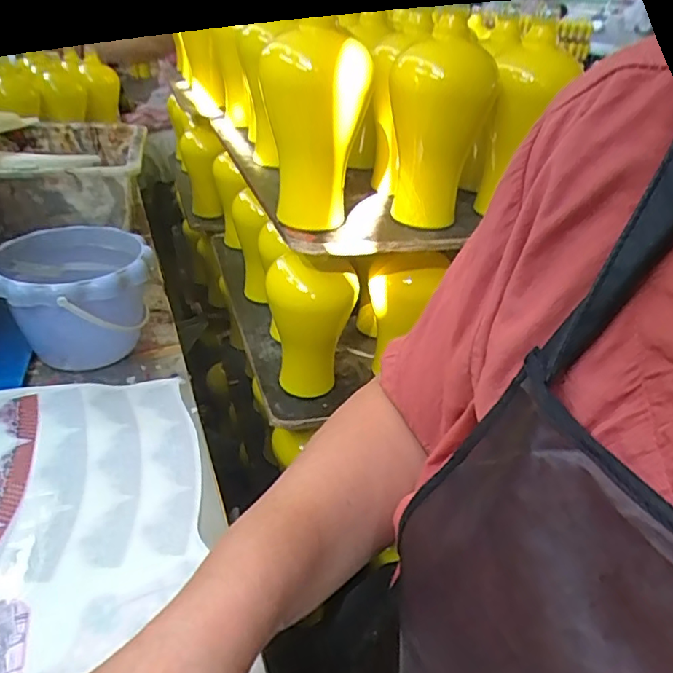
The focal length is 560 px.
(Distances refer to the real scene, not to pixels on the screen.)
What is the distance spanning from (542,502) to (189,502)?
326 millimetres

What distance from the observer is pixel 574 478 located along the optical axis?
0.626 feet

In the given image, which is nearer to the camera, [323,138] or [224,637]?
[224,637]

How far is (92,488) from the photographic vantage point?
0.459m

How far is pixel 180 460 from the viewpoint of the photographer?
490mm

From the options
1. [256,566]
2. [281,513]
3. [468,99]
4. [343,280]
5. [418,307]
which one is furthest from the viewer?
[418,307]

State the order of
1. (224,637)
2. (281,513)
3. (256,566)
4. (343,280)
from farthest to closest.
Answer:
(343,280)
(281,513)
(256,566)
(224,637)

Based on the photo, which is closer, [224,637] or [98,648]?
[224,637]

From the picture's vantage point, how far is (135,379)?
1.937ft

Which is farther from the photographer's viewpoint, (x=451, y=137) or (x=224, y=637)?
(x=451, y=137)

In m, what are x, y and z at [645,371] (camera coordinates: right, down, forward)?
(0.110, 0.012, 0.200)

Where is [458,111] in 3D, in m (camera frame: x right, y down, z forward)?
(0.116, -0.213, 0.530)

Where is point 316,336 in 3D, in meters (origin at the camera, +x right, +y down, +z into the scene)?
(-0.023, 0.000, 0.642)

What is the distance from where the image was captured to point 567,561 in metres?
0.189

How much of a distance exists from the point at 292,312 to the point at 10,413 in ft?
0.953

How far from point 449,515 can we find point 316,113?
406 millimetres

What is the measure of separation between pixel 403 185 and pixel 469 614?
458 millimetres

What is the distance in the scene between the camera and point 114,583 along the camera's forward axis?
0.385 meters

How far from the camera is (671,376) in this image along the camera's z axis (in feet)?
0.629

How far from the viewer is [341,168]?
544mm

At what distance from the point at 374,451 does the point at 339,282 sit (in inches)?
11.97

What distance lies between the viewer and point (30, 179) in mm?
739

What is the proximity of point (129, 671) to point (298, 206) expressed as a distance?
446 millimetres
